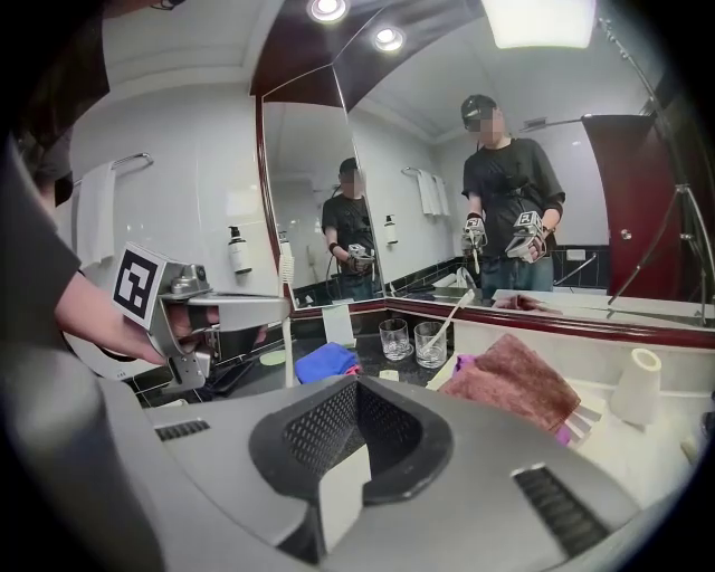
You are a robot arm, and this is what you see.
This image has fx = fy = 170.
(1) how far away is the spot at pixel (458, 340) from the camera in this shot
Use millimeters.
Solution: 380 millimeters
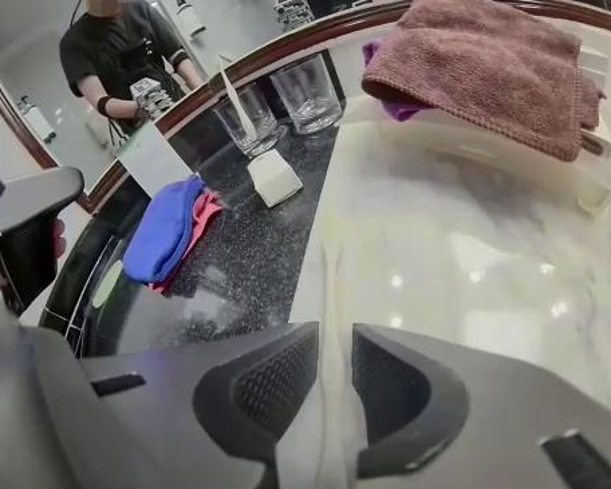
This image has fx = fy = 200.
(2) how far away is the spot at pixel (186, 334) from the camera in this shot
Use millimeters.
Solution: 172 millimeters
